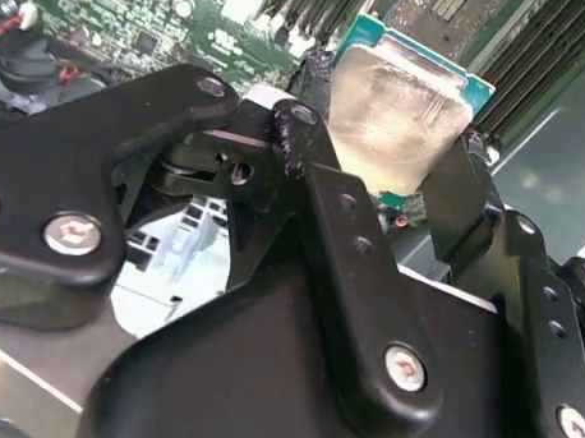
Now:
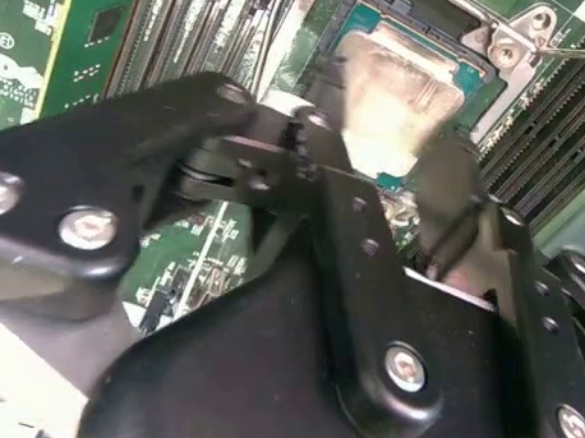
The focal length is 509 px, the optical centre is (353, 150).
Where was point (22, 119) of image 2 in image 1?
[226, 4]
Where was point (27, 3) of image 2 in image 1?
out of view
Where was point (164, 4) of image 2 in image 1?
out of view
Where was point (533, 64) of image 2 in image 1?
out of view
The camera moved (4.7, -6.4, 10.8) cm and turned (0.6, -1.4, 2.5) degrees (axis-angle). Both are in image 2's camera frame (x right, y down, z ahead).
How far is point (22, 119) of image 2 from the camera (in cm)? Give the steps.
In image 1: (226, 4)
Lens distortion: small
With the camera's turn undone = (226, 4) rotated by (-0.6, 1.4, -2.5) degrees = (233, 16)
Disparity in x = 233 - 22 = 211 px
Pixels from centre = 233 - 353 = -120 px
Depth = (focal length * move right - pixels from centre * move ahead) / disparity = (509 * 4.7 - (-120) * 10.8) / 211 = (2392.3 - (-1296)) / 211 = 3688.3 / 211 = 17.5 cm
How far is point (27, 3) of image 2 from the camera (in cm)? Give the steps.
In image 1: out of view, so can't triangulate
Estimated depth ≈ 14.9 cm
